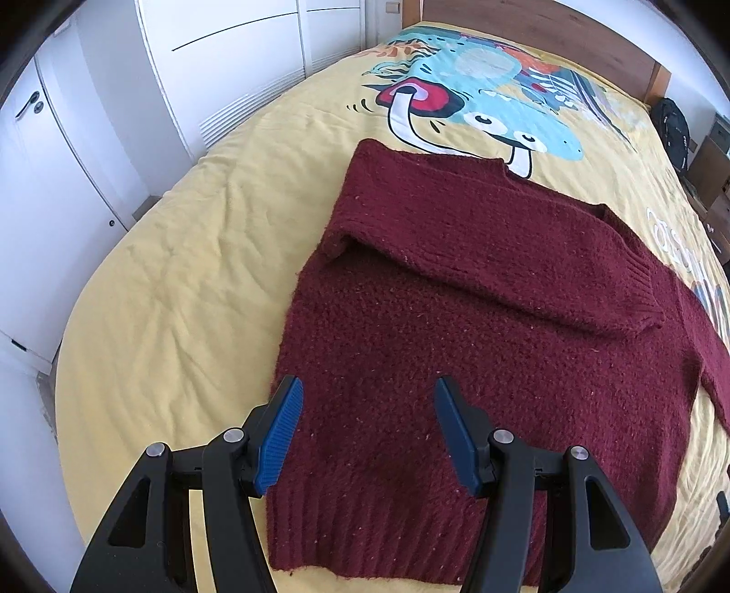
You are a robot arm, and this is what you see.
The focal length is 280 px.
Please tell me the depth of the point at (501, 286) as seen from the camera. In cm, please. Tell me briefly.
The camera is separated from the point at (501, 286) by 21.6 centimetres.
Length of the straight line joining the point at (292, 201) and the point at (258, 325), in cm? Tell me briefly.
The real-world distance between the point at (292, 201) and the point at (258, 325) is approximately 16.0 centimetres.
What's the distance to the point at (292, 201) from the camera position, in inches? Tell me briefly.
The point at (292, 201) sits 12.2 inches from the camera.
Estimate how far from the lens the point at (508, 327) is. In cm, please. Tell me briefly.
The range from the camera to the point at (508, 327) is 20.9 centimetres.
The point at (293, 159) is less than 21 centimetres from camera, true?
No
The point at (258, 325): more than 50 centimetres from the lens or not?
No
